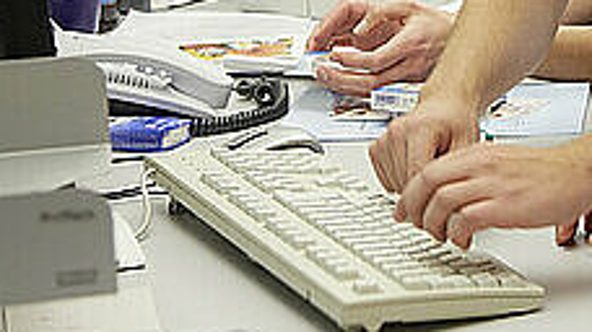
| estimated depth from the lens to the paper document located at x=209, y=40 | 10 ft |
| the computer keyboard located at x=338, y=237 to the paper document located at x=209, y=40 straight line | 2 ft |
